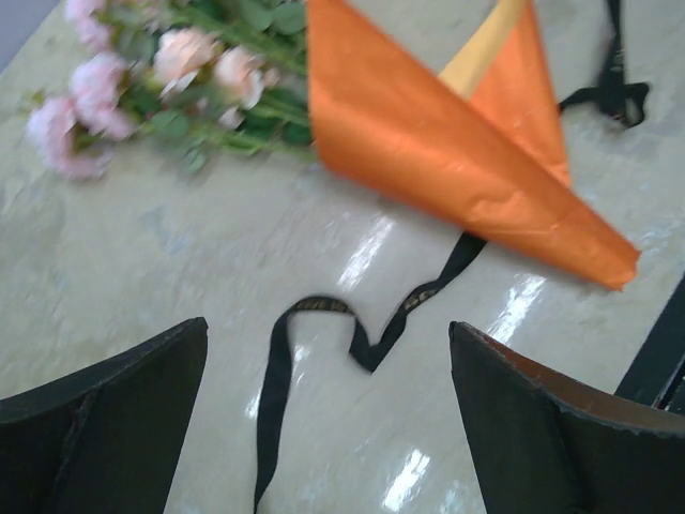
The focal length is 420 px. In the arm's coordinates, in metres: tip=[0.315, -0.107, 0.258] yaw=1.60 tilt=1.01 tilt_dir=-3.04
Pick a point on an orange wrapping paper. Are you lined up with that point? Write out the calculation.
Orange wrapping paper: pixel (482, 165)
Where the gripper would land if lowered straight down: (364, 329)
Gap right in the picture ≈ 0.100 m
Gap up in the picture ≈ 0.133 m
Picture right, in the arm's axes = (cos(yaw), sin(yaw)) = (cos(1.60), sin(1.60)) = (-0.029, 1.000)
Picture up, in the arm's axes = (-sin(yaw), cos(yaw)) = (-1.000, -0.029)
Move = gap right × picture right + gap up × picture up = 0.100 × (-0.029, 1.000) + 0.133 × (-1.000, -0.029) = (-0.136, 0.096) m
Goal = tip + move = (0.315, -0.107) + (-0.136, 0.096) = (0.179, -0.011) m
Length of the move = √((-0.136)² + 0.096²) = 0.166 m
Lined up (within 0.02 m)? 0.166 ≥ 0.02, so no
